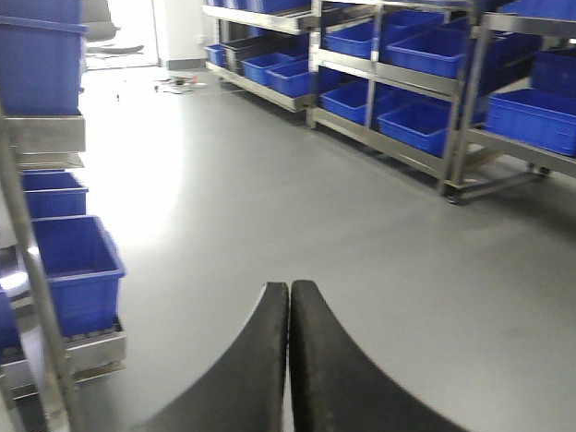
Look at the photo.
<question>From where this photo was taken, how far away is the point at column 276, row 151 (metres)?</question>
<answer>3.01</answer>
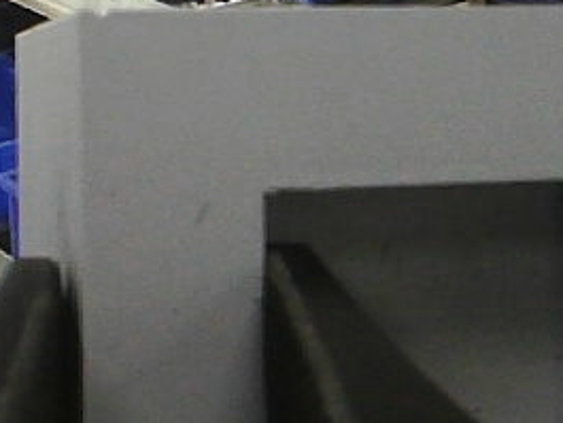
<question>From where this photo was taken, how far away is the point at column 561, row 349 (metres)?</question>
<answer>0.15</answer>
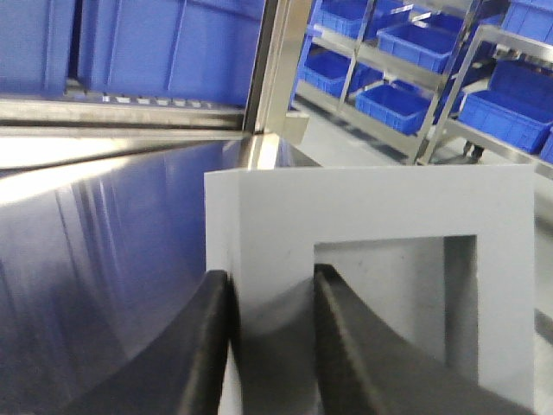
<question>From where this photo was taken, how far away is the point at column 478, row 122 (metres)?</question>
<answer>2.32</answer>
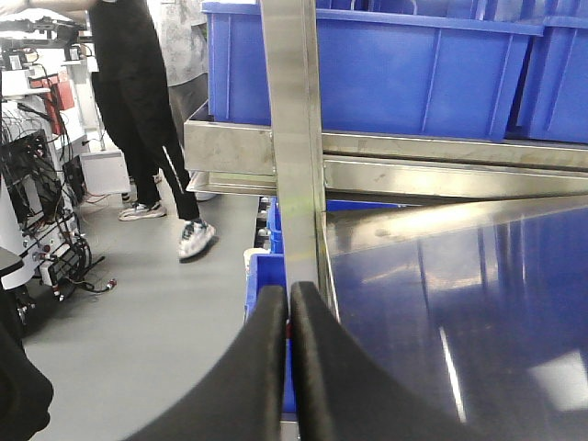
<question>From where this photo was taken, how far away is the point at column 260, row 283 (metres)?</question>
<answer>1.13</answer>
